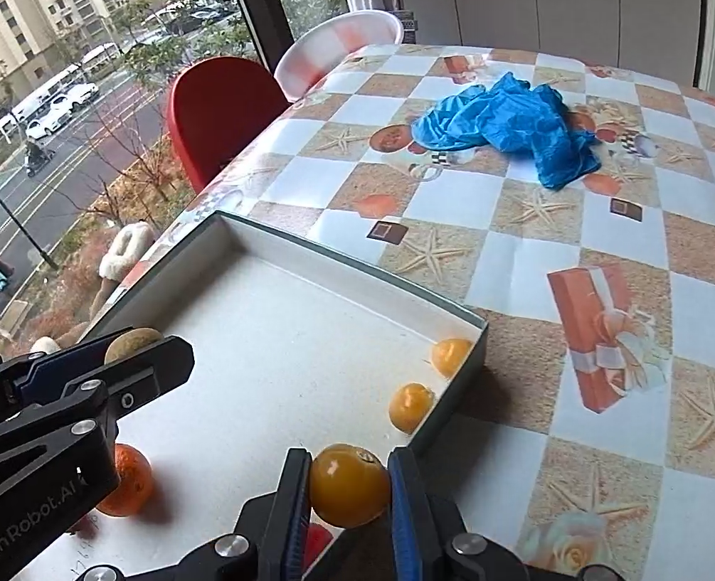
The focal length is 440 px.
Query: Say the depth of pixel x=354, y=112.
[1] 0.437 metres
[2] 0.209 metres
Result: 1
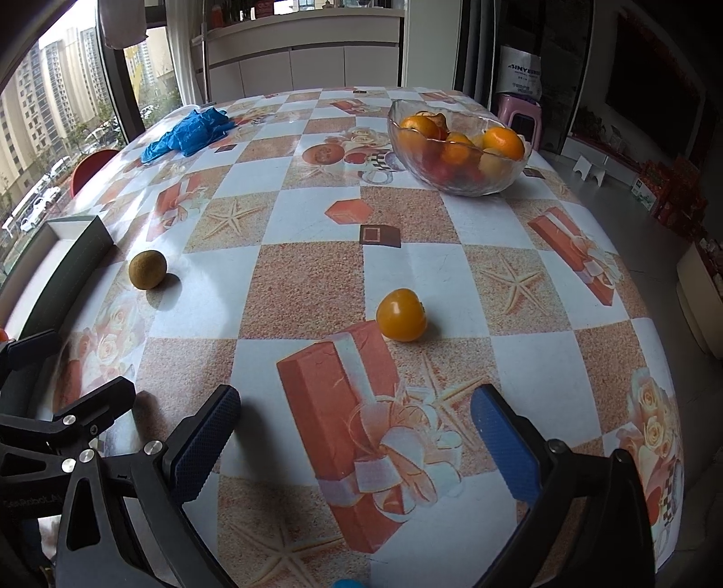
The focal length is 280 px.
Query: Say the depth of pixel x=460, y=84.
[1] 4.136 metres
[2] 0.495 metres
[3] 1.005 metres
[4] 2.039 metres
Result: 3
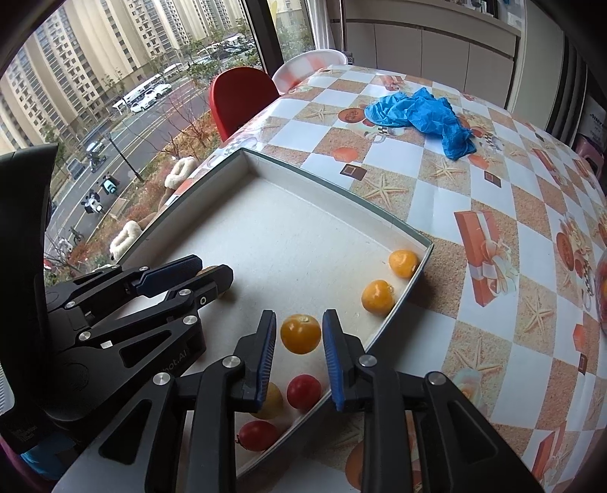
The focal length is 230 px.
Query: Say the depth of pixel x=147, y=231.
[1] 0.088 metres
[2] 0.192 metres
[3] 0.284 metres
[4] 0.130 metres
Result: 2
